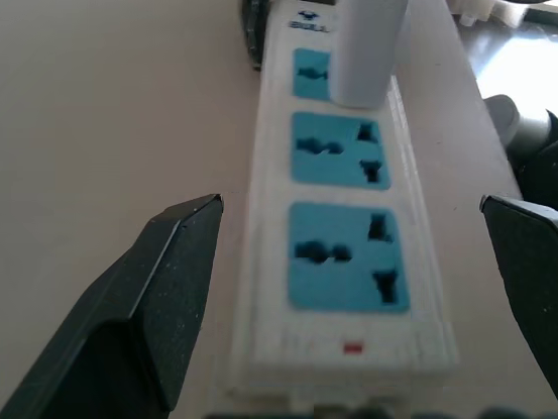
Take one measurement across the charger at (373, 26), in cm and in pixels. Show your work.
Actual size: about 2.2 cm
Edges: (335, 24), (399, 29)
Size in pixels = sqrt((399 - 335)^2 + (29 - 24)^2) = 64 px
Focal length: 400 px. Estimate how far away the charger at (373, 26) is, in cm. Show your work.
Depth = focal length * actual size / size in pixels = 400 * 2.2 / 64 = 13.8 cm
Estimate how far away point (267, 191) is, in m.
0.13
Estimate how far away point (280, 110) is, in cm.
15.4
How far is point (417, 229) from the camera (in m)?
0.13
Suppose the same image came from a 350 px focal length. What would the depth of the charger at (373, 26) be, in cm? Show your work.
Depth = focal length * actual size / size in pixels = 350 * 2.2 / 64 = 12.0 cm
